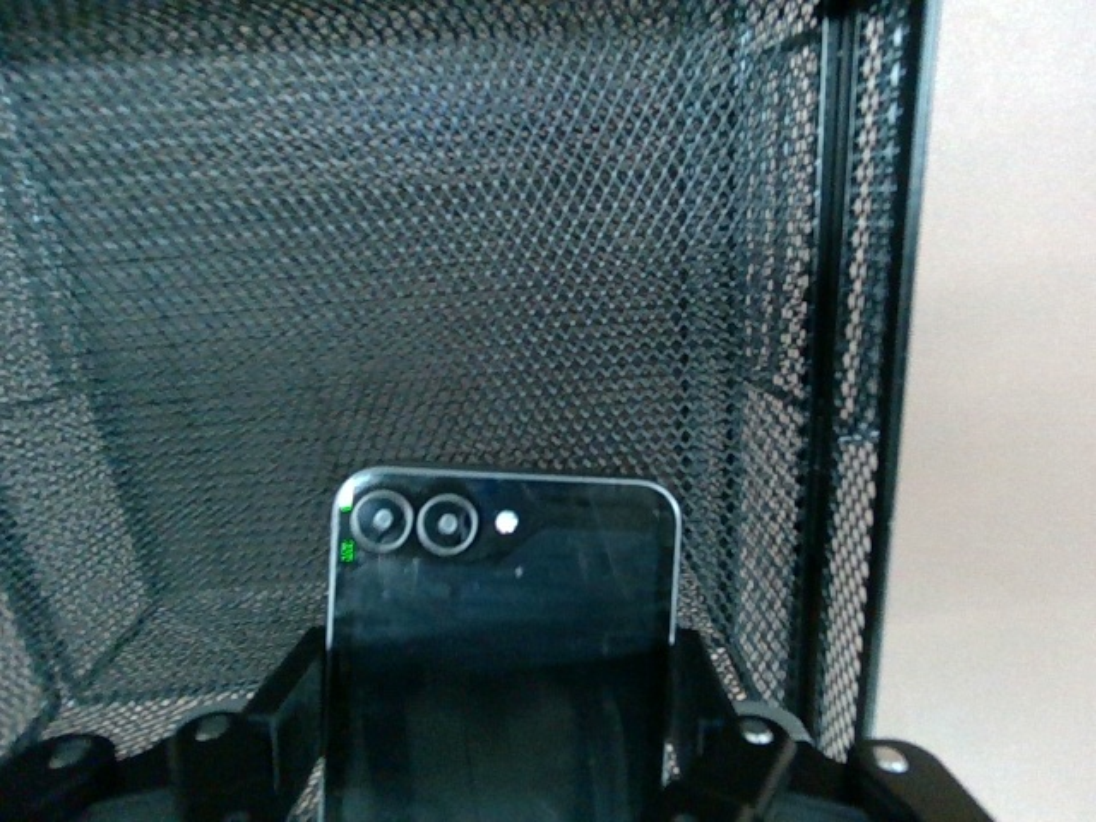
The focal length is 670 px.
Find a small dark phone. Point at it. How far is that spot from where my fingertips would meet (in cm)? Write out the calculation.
Where the fingertips would meet: pixel (508, 655), depth ≈ 16.4 cm
Small dark phone: pixel (500, 608), depth ≈ 13.5 cm
Ahead = object depth - fingertip depth = 13.5 - 16.4 = -2.9 cm
Right of the fingertips ≈ 0.0 cm
Down from the fingertips ≈ -2.0 cm
Straight-line distance = sqrt(ahead^2 + right^2 + down^2) = sqrt((-2.9)^2 + 0.0^2 + (-2.0)^2) = 3.5 cm
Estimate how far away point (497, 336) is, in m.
0.264
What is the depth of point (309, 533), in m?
0.281
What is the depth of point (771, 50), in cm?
19.4
